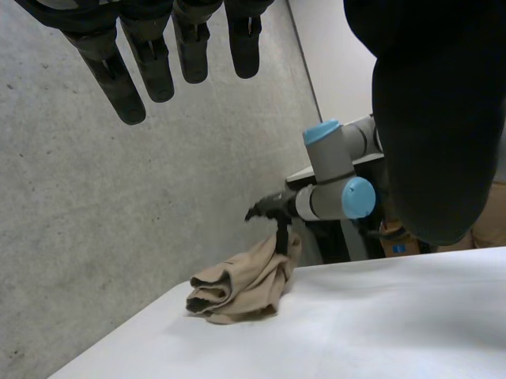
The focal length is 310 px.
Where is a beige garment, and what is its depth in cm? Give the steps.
Position in the image: (246, 283)
Opposite edges: (197, 315), (298, 257)
Size in pixels = sqrt((298 - 197)^2 + (315 - 257)^2) = 116 px
Physical size: about 24.8 cm
Depth = focal length * physical size / size in pixels = 310 * 24.8 / 116 = 66.3 cm
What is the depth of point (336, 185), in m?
0.513
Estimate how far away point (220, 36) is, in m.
1.505
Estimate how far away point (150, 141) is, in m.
0.972
